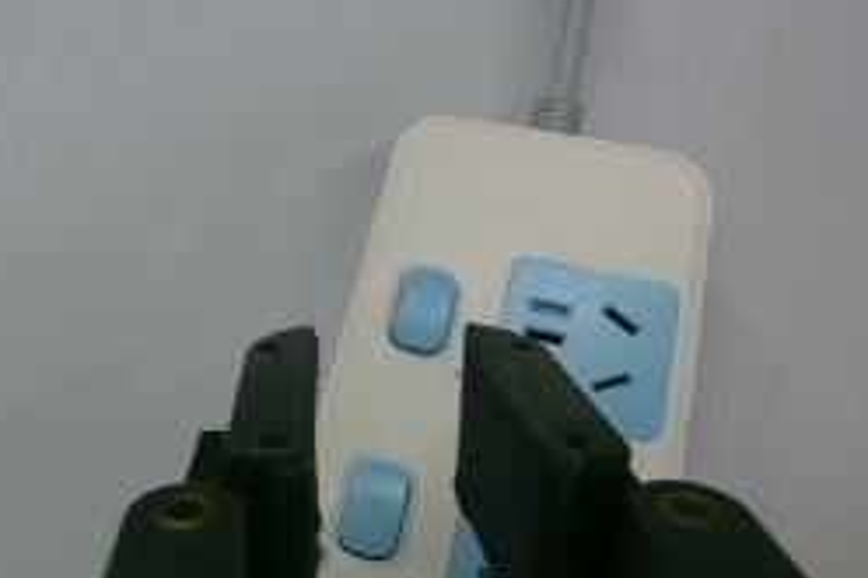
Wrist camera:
Would a 2.8 cm slot accommodate the blue switch near [372, 506] widthwise?
(1) Yes
(2) No
Answer: 1
How far away from the viewer does the strip near [540, 267] sit?
(1) 11 cm
(2) 16 cm
(3) 23 cm
(4) 8 cm
Answer: 2
what length is the blue switch near [372, 506]
No need to be exact.
Answer: 2 cm
What's the distance between the strip near [540, 267] and the blue switch near [372, 506]?
(1) 6 cm
(2) 21 cm
(3) 11 cm
Answer: 1
